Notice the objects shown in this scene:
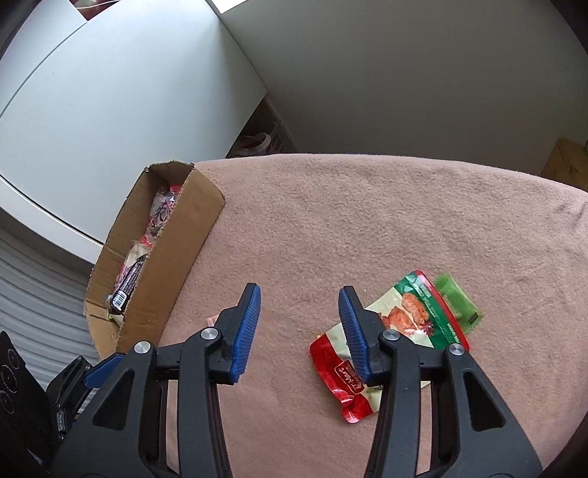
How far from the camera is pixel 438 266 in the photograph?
0.14 meters

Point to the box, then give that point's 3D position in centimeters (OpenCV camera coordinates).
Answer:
(172, 242), at (-12.4, 0.4, 21.3)

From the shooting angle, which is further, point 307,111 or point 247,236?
point 307,111

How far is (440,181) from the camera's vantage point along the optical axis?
16.5 centimetres

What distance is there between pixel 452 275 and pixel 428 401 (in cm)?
9.3

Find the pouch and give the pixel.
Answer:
[403, 331]

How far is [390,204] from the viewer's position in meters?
0.18

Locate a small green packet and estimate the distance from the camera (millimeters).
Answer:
(458, 304), 122 millimeters

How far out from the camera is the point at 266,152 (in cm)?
73.8

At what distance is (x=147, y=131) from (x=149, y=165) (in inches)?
2.78

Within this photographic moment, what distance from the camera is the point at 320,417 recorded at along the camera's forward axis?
13.2 cm

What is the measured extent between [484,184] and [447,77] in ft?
1.55

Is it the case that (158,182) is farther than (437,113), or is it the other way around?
(437,113)

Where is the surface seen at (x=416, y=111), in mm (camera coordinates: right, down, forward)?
(348, -361, 511)

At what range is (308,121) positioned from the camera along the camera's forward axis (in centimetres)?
71.3

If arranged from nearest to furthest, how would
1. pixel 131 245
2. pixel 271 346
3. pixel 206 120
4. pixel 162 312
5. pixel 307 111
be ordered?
pixel 271 346 < pixel 162 312 < pixel 131 245 < pixel 206 120 < pixel 307 111

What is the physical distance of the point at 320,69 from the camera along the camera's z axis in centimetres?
50.4

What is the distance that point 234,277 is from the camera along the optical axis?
0.21m

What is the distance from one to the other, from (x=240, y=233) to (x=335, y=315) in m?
0.13

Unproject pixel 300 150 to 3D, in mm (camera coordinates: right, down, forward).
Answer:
(26, -357, 877)
